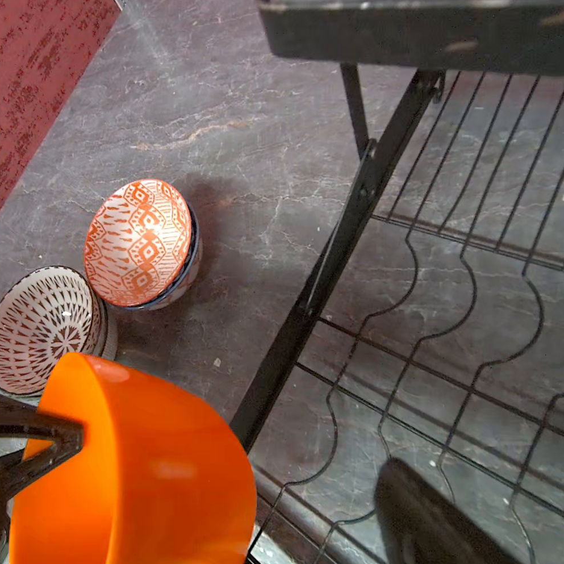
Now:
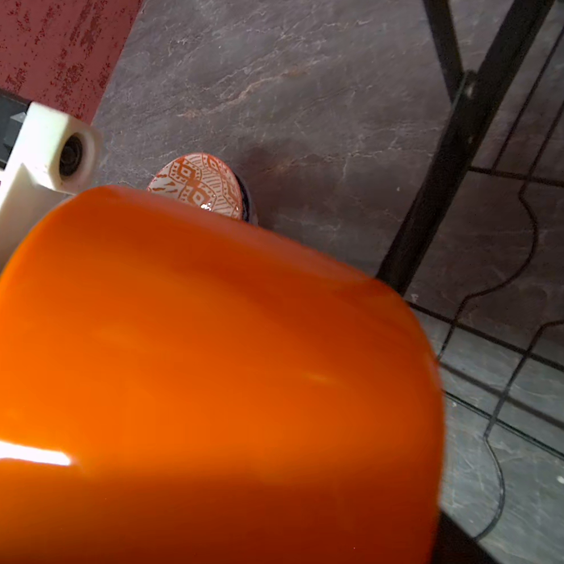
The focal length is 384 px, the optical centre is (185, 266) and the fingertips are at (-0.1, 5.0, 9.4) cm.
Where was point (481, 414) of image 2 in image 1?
[377, 410]
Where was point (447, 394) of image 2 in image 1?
[354, 398]
